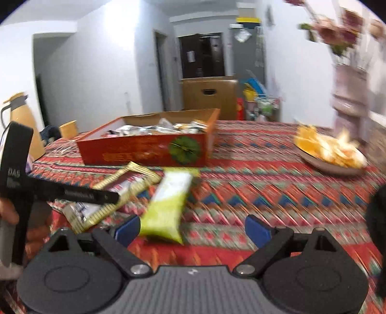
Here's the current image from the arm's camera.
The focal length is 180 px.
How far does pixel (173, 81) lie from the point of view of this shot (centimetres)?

402.0 centimeters

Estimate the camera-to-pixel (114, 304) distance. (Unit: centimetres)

3.7 centimeters

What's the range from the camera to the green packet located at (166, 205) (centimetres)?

21.4 centimeters

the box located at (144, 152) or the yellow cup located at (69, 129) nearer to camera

The box

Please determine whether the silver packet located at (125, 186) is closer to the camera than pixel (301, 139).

Yep

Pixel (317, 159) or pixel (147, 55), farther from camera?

Pixel (147, 55)

